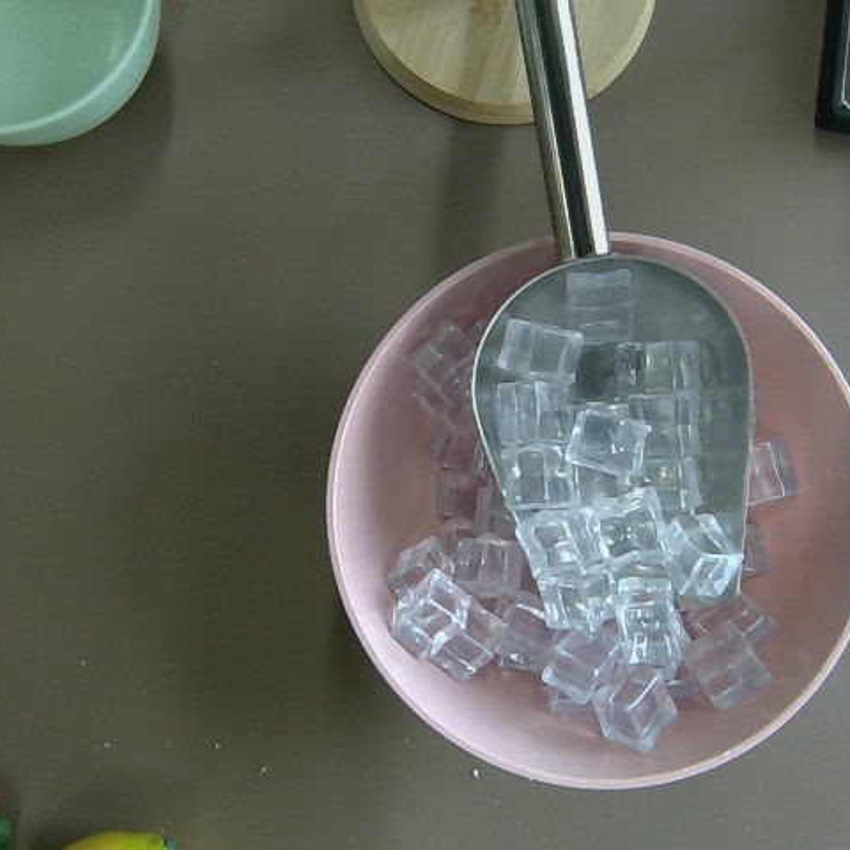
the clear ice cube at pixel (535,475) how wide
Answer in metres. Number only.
0.026
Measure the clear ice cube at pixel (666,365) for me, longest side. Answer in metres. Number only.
0.030
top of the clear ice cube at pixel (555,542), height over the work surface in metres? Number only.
0.088
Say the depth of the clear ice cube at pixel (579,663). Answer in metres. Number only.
0.309
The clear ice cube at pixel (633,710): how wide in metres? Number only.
0.028
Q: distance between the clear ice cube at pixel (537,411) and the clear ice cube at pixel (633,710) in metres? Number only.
0.116
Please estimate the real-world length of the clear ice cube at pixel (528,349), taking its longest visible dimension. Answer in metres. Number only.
0.029
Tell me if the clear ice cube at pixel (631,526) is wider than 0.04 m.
no
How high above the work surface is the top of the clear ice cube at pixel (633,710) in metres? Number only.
0.083
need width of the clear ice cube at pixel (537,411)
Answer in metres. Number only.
0.028
